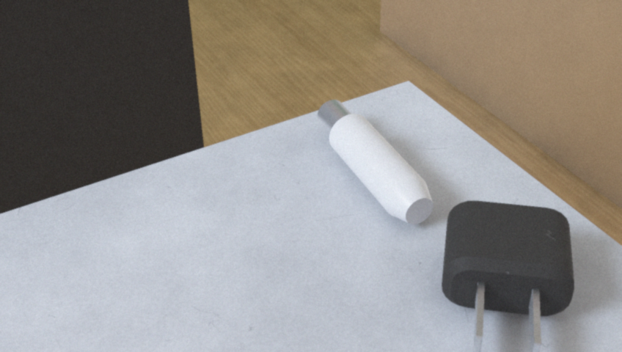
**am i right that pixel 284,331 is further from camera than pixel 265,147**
No

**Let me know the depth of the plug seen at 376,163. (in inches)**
9.7

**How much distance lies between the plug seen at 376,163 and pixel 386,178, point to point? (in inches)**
0.3

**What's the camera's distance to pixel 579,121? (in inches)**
53.9

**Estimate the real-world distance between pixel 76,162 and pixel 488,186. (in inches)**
13.5

